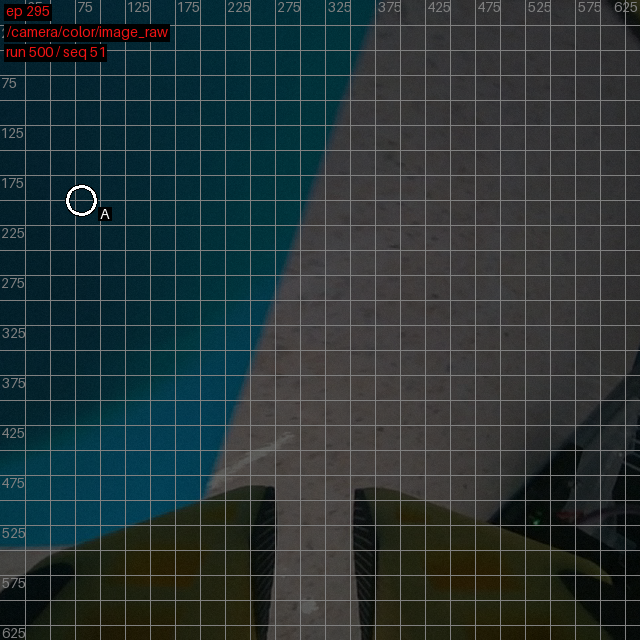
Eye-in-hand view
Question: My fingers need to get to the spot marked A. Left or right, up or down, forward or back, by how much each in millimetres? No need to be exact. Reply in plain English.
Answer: Using the gripper's own axes, the move from the fingertips to the spot marked A is 45 mm to the left, 48 mm up and 30 mm forward.

